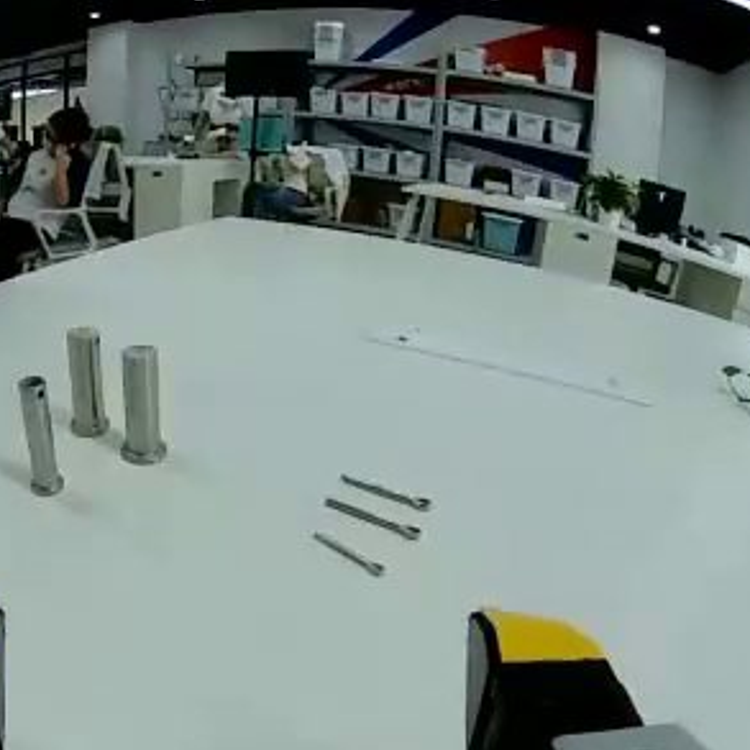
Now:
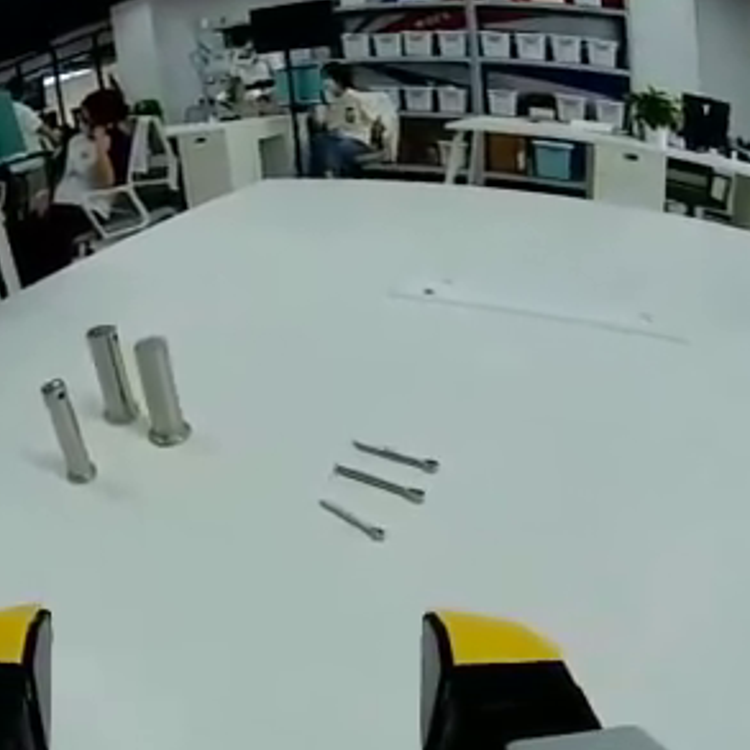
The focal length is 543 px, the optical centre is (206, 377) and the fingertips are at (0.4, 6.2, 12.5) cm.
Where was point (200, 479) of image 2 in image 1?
[179, 501]
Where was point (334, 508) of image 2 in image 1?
[328, 541]
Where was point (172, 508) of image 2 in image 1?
[148, 527]
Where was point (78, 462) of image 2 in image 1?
[45, 471]
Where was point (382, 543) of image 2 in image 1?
[380, 578]
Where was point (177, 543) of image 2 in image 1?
[162, 567]
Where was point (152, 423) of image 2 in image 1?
[127, 438]
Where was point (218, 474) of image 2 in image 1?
[199, 497]
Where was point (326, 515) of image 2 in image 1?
[319, 548]
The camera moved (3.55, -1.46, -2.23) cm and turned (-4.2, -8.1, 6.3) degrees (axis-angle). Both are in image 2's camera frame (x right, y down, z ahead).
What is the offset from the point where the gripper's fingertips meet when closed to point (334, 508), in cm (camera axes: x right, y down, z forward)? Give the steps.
Same point in image 1: (328, 541)
Lens distortion: small
Without the rotation = (328, 541) rotated by (4.2, 8.1, -6.3) degrees = (424, 486)
Shift in x = 424 - 334 = 90 px
Pixels from centre = 424 - 206 = 218 px
Depth = (focal length × move right - pixels from centre × move ahead) / shift = (543 × 3.55 - 218 × (-2.23)) / 90 = (1927.65 - (-486.14)) / 90 = 2413.79 / 90 = 26.8 cm
Right of the camera ≈ 6.6 cm
Down from the camera ≈ 6.7 cm
From the fingertips = (right, down, depth) - fingertips = (6.6, 6.7, 26.8) - (0.4, 6.2, 12.5) = (6.2, 0.5, 14.3) cm
Between the fingers? no
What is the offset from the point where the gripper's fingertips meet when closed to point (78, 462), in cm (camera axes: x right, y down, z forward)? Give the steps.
Same point in image 1: (45, 471)
Lens distortion: small
Without the rotation = (45, 471) rotated by (4.2, 8.1, -6.3) degrees = (135, 441)
Shift in x = 135 - 78 = 57 px
Pixels from centre = 135 - 206 = -71 px
Depth = (focal length × move right - pixels from centre × move ahead) / shift = (543 × 3.55 - (-71) × (-2.23)) / 57 = (1927.65 - 158.33) / 57 = 1769.32 / 57 = 31.0 cm
Right of the camera ≈ -7.6 cm
Down from the camera ≈ 5.0 cm
From the fingertips = (right, down, depth) - fingertips = (-7.6, 5.0, 31.0) - (0.4, 6.2, 12.5) = (-8.0, -1.2, 18.5) cm
Between the fingers? no
